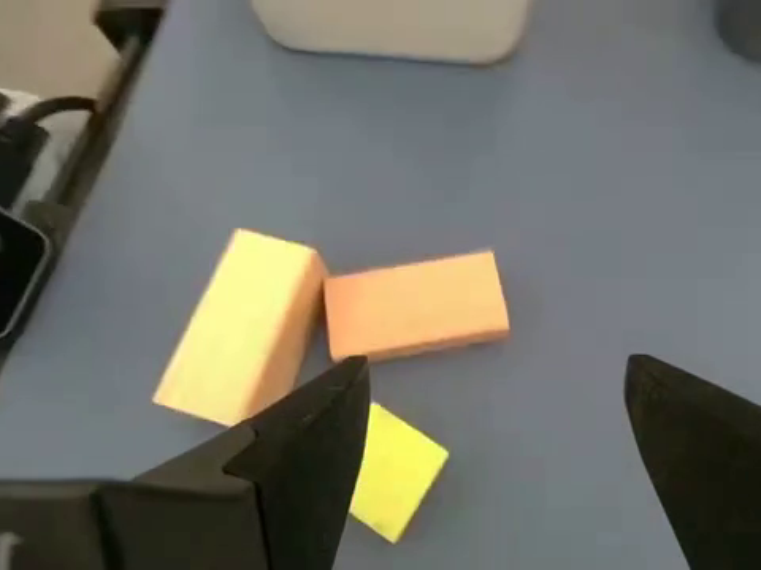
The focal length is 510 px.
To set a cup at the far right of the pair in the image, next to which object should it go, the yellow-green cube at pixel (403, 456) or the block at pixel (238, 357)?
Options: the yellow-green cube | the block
the yellow-green cube
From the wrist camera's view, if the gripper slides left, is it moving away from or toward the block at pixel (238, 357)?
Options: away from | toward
toward
